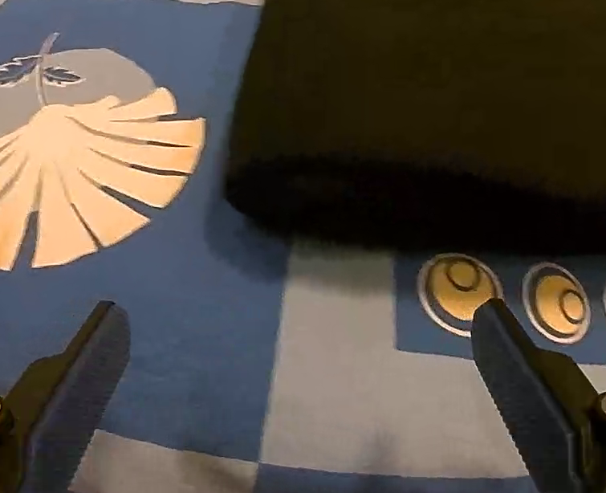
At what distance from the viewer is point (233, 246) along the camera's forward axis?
18.5 centimetres

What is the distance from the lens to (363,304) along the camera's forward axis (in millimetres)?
179

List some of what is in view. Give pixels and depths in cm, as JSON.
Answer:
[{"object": "bedspread", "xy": [106, 23], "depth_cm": 25.4}]

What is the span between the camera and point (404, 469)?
149 mm

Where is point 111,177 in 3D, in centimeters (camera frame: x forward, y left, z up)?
(19.5, 8.1, 2.7)

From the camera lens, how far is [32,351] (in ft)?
0.502

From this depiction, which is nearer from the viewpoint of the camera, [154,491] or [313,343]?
[154,491]

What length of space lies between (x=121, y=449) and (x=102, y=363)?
0.062 meters

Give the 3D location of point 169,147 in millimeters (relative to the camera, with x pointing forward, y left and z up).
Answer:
(207, 59, 43)

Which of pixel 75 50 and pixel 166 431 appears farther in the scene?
pixel 75 50

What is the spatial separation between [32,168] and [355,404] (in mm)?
165

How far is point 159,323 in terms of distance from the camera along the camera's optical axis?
0.166 meters

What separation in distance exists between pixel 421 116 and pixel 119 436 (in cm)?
15.5

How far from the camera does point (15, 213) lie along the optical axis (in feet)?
0.587

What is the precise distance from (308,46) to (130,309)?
13.0 centimetres

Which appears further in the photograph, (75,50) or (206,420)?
(75,50)

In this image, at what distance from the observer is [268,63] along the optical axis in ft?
0.624

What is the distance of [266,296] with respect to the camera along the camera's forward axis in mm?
176
